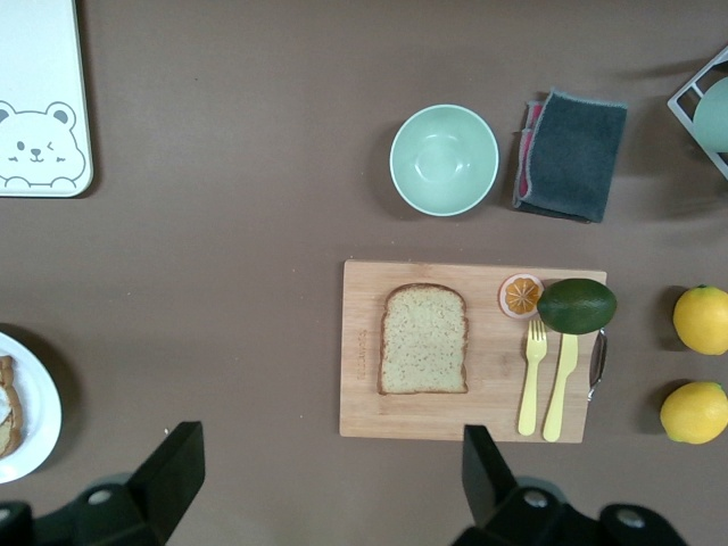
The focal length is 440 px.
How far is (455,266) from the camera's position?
0.550 metres

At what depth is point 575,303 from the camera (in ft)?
1.634

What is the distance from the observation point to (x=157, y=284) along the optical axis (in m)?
0.568

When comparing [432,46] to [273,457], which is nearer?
[432,46]

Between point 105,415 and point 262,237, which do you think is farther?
point 105,415

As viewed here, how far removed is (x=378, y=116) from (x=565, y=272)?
0.304m

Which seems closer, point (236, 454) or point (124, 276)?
point (124, 276)

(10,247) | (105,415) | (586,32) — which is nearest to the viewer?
(586,32)

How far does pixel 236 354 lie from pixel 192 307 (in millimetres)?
83

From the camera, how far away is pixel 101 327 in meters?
0.579

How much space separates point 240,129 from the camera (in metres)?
0.533

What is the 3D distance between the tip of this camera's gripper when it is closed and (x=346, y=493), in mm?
519

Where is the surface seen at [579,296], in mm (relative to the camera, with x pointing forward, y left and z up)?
(498, -242, -24)

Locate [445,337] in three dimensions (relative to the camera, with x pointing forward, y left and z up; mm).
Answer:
(550, -98, -78)

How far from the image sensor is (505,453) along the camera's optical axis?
1.987 feet

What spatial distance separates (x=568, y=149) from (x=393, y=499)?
51.9 centimetres

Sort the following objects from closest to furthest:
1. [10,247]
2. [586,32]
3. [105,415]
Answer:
[586,32] → [10,247] → [105,415]

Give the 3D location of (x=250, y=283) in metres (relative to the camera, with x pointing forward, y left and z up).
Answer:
(0.567, 0.149, -0.012)

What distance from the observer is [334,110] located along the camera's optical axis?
20.83 inches

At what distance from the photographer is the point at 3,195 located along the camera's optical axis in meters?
0.541

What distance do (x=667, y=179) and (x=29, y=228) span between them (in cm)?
80.6

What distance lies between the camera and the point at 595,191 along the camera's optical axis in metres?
0.524

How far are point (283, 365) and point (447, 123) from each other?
368 millimetres

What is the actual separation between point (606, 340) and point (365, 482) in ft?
1.249

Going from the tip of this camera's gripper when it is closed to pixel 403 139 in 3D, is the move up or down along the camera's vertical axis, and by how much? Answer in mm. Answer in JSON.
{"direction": "up", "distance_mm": 214}

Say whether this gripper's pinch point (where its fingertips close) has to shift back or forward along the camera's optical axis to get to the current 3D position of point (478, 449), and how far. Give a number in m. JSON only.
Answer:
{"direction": "back", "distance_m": 0.036}

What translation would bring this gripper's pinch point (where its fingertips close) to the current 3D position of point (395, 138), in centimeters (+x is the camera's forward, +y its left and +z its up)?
(32.9, -4.3, 21.3)
